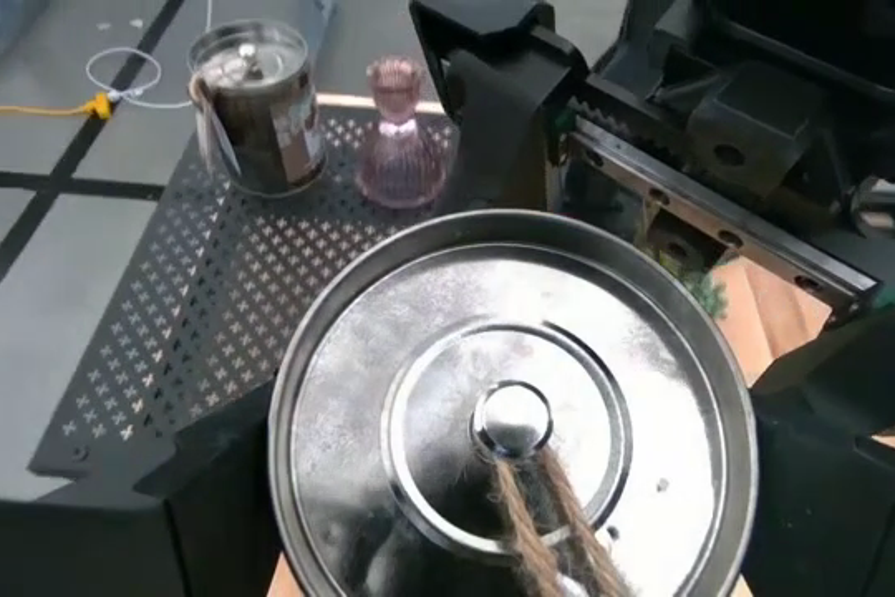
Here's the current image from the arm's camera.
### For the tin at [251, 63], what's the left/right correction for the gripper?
Left by 14.0 cm

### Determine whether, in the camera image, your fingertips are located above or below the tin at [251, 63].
Below

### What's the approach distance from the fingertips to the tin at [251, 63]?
27.5 cm

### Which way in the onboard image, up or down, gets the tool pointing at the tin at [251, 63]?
Up

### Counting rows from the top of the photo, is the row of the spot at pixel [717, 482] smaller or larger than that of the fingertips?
Larger

